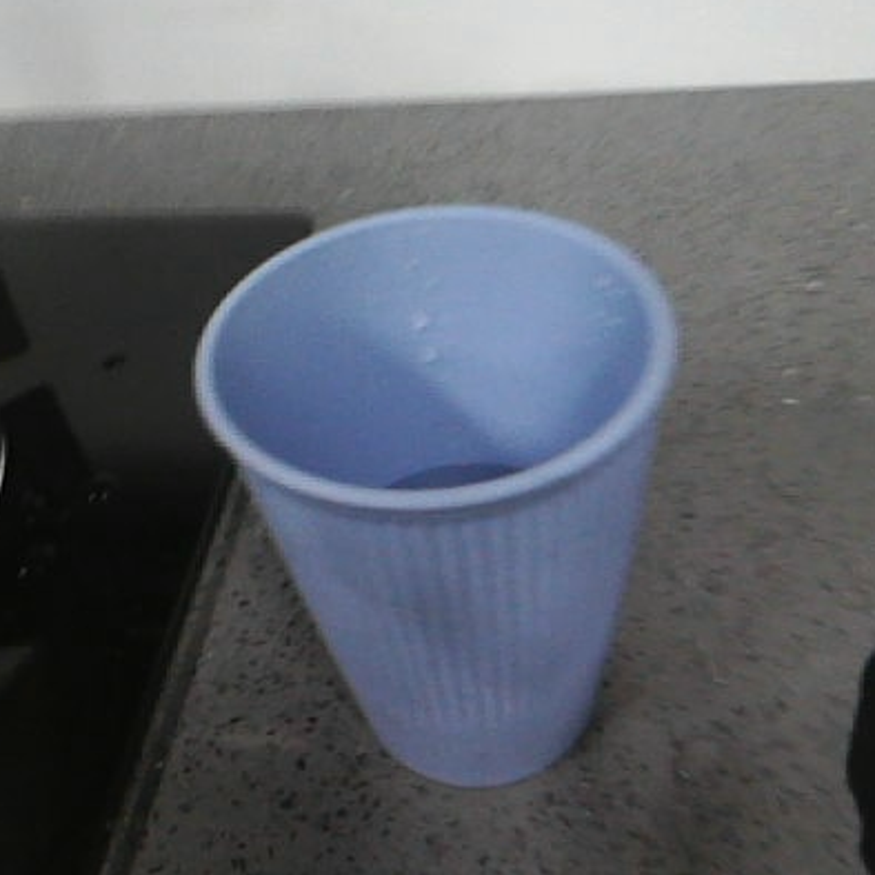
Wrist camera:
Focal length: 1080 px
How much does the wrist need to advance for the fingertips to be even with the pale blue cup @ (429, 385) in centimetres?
Roughly 13.0 cm ahead of the tips.

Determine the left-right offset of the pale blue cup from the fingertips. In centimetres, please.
Approximately 0.8 cm left.

